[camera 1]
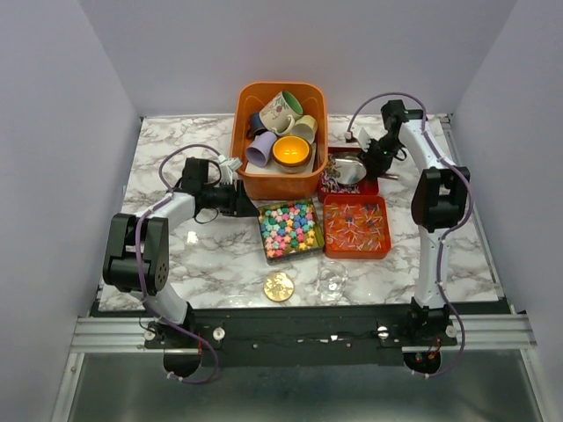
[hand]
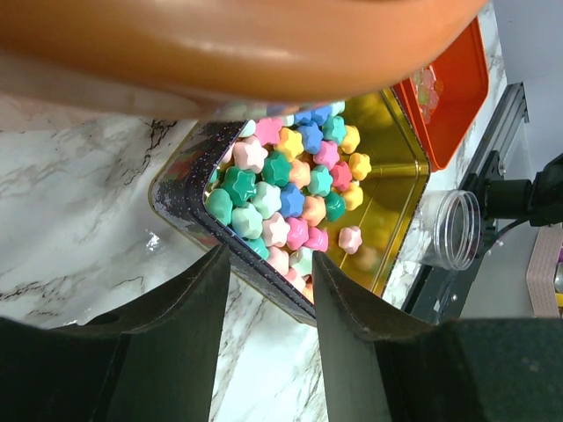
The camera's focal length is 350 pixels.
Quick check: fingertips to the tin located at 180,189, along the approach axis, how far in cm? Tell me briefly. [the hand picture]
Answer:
The approach depth from the fingertips to the tin located at 180,189 is about 3.1 cm.
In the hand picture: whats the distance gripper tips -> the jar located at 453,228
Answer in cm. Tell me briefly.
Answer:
From the fingertips, the distance to the jar located at 453,228 comes to 26.9 cm.
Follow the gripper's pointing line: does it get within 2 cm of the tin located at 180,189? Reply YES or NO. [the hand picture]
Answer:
NO
